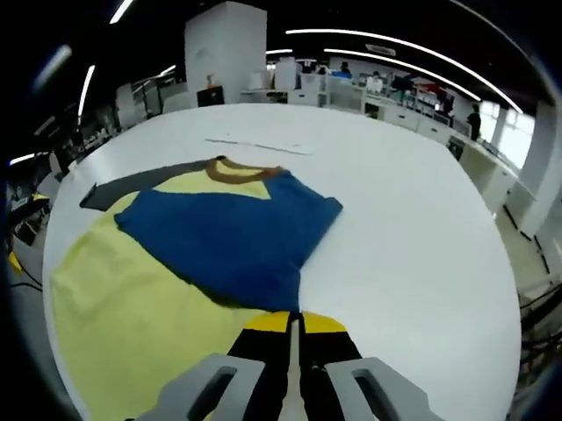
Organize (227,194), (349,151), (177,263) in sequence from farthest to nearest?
(349,151) > (227,194) > (177,263)

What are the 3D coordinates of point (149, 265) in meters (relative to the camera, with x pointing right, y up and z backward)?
(-0.151, -0.042, -0.154)

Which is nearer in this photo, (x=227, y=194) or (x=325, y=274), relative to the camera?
(x=325, y=274)

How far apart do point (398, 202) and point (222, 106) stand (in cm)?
111.8

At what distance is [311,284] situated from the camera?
0.156 m

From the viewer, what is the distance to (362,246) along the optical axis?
0.187 meters

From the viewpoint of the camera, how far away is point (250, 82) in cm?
195.9

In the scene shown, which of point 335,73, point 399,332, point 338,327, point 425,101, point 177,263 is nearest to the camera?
point 338,327

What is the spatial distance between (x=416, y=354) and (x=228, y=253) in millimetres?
195

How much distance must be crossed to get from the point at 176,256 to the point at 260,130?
0.427m

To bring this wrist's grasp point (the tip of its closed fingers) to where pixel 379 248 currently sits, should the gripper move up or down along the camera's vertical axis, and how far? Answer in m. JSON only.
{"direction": "up", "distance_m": 0.031}

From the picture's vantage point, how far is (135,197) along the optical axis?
0.231 meters

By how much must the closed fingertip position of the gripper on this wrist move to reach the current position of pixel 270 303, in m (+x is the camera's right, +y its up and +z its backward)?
(-0.027, -0.002, 0.000)

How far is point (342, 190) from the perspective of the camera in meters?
0.260

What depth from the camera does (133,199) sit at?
22.8cm

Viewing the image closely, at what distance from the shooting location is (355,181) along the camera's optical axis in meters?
0.281

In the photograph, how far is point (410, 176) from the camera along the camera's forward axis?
1.025 feet

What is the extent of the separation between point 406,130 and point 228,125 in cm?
73.7

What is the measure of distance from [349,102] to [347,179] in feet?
6.610

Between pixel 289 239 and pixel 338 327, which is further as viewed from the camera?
pixel 289 239

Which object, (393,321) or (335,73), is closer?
(393,321)

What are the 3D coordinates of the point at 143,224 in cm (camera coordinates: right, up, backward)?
(-19.5, 0.2, -18.9)

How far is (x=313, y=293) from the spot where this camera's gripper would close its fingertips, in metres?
0.024

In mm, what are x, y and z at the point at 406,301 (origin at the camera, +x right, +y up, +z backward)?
(107, -70, -140)

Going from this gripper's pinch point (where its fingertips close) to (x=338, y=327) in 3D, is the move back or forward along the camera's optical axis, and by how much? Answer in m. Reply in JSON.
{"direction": "back", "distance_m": 0.043}

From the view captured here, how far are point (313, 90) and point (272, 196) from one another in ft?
7.507

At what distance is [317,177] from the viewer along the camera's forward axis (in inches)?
11.17
